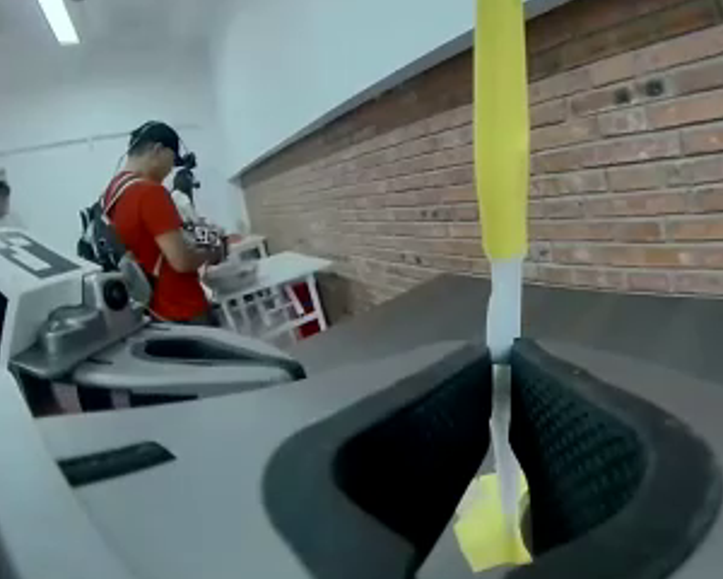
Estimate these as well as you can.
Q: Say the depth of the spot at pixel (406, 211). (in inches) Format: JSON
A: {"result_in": 53.2}
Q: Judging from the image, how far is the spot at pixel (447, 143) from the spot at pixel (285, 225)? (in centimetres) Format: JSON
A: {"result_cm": 206.3}
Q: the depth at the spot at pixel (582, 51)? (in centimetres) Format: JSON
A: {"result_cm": 53.4}
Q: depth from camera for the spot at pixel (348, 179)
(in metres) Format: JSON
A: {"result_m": 1.698}
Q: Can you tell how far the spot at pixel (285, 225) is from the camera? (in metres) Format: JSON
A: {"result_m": 2.912}
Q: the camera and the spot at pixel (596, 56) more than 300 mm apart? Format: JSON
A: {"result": true}
